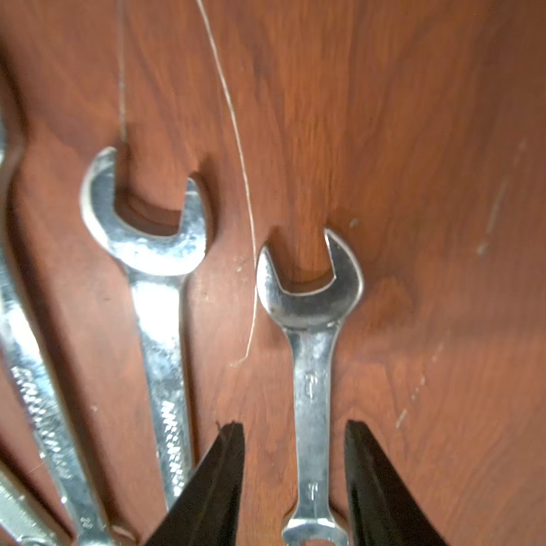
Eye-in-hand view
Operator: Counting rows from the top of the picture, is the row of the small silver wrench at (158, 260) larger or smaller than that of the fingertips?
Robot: Smaller.
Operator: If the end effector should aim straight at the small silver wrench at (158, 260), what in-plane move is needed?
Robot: Left by 4.4 cm, then up by 4.9 cm.
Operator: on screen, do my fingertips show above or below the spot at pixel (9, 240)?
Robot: Below.
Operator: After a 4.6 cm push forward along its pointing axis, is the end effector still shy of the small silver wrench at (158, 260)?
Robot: Nope.
